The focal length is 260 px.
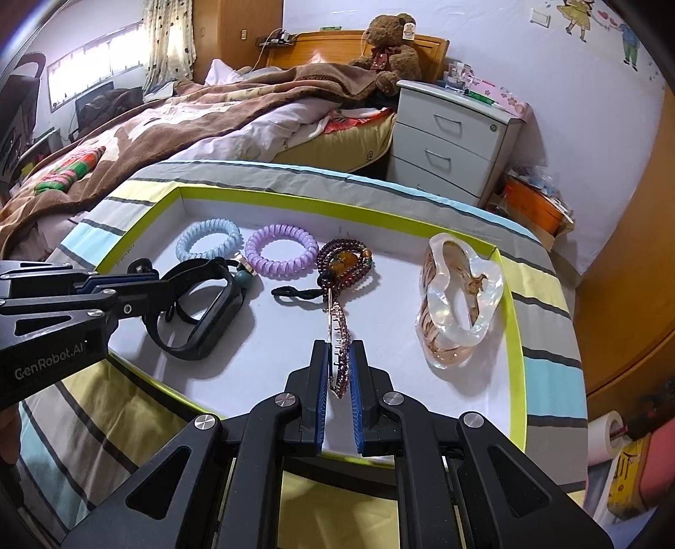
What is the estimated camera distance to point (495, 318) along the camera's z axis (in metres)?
0.146

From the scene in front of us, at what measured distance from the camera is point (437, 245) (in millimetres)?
157

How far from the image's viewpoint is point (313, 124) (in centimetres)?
70.0

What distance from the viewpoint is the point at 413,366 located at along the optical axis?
14.0 centimetres

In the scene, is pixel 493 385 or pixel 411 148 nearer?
pixel 493 385

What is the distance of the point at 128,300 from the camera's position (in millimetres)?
97

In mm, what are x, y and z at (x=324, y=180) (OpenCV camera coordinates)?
(-12, -111, 266)

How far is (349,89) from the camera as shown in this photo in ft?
2.602

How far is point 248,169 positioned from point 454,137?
721 millimetres

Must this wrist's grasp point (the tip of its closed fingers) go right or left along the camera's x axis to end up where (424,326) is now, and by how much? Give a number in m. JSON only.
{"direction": "right", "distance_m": 0.049}

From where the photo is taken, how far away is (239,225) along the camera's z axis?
204mm

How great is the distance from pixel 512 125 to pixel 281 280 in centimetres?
91.1

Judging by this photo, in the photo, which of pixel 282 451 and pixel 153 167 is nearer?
pixel 282 451

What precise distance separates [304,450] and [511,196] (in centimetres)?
110.2

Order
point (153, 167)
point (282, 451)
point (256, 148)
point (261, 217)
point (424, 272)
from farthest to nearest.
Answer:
point (256, 148) → point (153, 167) → point (261, 217) → point (424, 272) → point (282, 451)

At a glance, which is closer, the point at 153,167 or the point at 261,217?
the point at 261,217

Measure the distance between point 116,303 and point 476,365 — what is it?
0.663 ft

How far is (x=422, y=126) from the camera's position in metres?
0.737

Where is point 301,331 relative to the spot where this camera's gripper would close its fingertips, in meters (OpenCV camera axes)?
(-0.021, -0.009, 0.021)

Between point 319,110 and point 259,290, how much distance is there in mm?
781

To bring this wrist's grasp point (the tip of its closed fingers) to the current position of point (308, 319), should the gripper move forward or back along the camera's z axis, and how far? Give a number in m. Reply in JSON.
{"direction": "forward", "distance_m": 0.027}

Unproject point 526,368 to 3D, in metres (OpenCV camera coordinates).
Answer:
(0.133, 0.059, 0.138)

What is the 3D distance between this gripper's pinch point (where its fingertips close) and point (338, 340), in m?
0.009

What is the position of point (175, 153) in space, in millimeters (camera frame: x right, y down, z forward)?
(-369, -299, 459)

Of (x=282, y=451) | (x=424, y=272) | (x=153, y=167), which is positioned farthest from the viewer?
(x=153, y=167)

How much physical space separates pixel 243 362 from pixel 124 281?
8.5 cm

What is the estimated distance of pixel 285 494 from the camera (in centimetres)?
9.2
